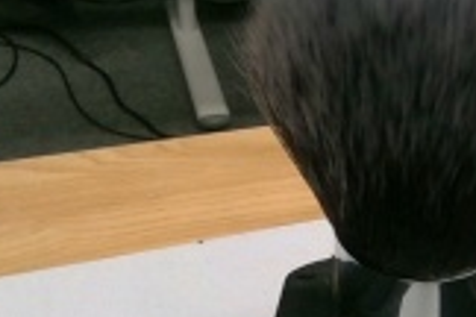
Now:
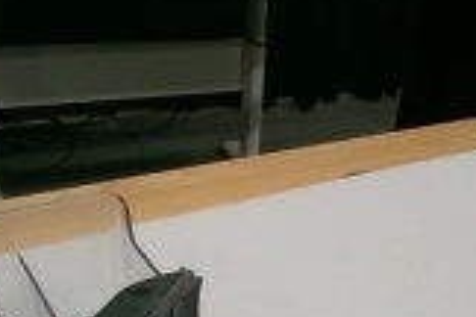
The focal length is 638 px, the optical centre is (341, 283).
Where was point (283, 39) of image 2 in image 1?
out of view
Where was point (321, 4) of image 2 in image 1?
out of view
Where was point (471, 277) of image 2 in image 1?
out of view
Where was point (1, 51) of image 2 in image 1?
out of view
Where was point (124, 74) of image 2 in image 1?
out of view
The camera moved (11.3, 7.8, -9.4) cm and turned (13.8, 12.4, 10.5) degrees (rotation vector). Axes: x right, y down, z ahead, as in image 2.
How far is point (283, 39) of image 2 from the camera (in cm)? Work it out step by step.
Same point in image 1: out of view, so can't triangulate
Depth by eye ≈ 227.0 cm
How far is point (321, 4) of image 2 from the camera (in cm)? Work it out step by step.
Same point in image 1: out of view, so can't triangulate
Depth by eye ≈ 228.7 cm
